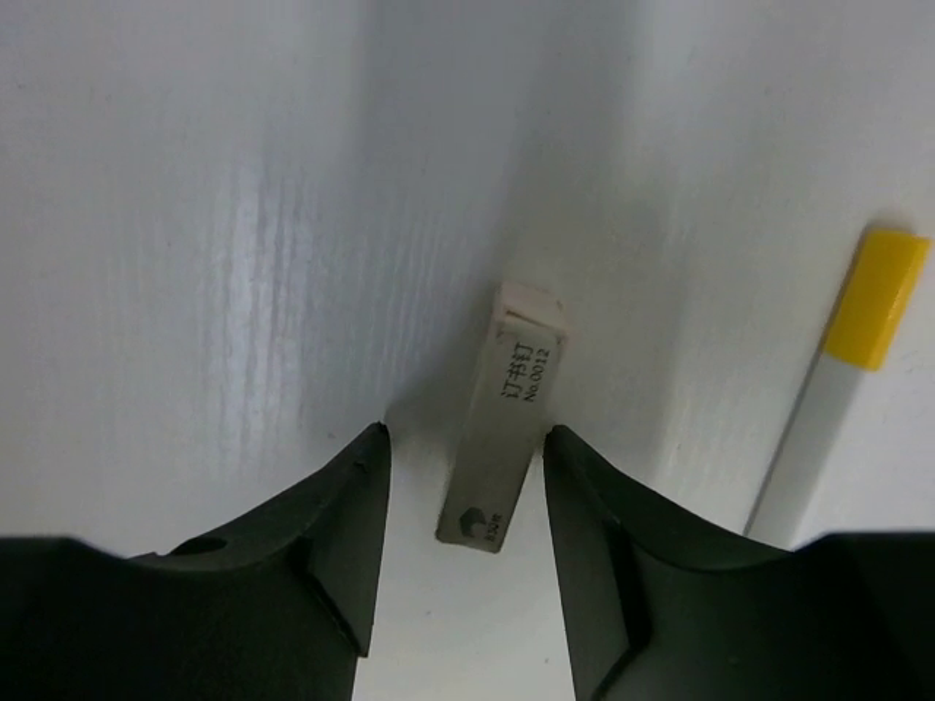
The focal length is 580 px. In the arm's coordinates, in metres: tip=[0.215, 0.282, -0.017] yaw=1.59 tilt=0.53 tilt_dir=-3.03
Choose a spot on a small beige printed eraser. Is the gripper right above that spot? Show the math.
Small beige printed eraser: pixel (503, 440)
Going straight down, the gripper lands at: (467, 441)
Offset right in the image ≈ 0.009 m
Offset up in the image ≈ 0.012 m
Image right, in the arm's axes = (cos(yaw), sin(yaw)) = (cos(1.59), sin(1.59)) = (-0.019, 1.000)
Image up, in the arm's axes = (-sin(yaw), cos(yaw)) = (-1.000, -0.019)
Move = offset right × image right + offset up × image up = 0.009 × (-0.019, 1.000) + 0.012 × (-1.000, -0.019) = (-0.012, 0.009) m
Goal = tip + move = (0.215, 0.282) + (-0.012, 0.009) = (0.203, 0.291) m
Distance to move = √((-0.012)² + 0.009²) = 0.015 m
Lined up (within 0.02 m)? 0.015 < 0.02, so yes
